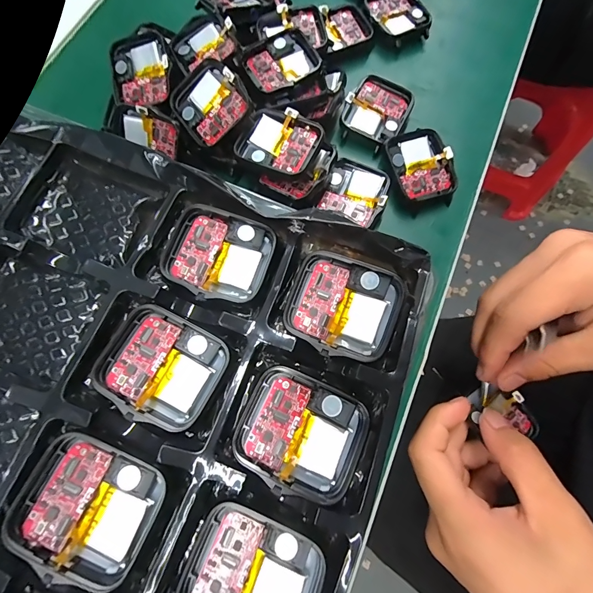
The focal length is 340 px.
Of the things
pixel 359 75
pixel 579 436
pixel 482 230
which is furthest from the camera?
pixel 482 230

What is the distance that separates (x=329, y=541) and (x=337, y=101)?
21.7 centimetres

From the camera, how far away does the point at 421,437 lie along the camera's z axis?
19.0 centimetres

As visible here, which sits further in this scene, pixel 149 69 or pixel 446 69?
pixel 446 69

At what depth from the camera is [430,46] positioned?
9.26 inches

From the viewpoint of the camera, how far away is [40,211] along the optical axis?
0.14 metres

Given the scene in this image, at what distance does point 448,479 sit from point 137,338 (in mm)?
166

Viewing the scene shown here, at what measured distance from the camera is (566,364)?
7.42 inches

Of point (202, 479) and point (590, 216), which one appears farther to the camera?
point (590, 216)

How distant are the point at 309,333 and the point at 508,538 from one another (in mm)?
137

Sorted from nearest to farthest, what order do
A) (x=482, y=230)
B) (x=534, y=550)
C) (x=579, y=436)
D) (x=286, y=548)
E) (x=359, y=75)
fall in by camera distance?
(x=286, y=548) → (x=534, y=550) → (x=359, y=75) → (x=579, y=436) → (x=482, y=230)

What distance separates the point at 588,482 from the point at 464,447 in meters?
0.11

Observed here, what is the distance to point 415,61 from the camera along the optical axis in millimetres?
232

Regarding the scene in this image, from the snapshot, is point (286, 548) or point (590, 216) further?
point (590, 216)

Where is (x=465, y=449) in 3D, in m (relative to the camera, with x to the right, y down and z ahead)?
(0.108, 0.098, 0.217)

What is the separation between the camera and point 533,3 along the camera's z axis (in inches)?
9.76

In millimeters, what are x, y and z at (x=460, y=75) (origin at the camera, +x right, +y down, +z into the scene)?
(112, -151, 232)

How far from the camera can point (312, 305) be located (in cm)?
13.7

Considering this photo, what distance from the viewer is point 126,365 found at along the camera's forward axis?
126 mm

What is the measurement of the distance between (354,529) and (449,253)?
14.7 centimetres

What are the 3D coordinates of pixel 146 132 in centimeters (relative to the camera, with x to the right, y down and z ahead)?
(-8.5, -9.3, 19.3)

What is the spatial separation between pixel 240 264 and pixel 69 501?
0.330 ft

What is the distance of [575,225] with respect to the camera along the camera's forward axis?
3.287 ft
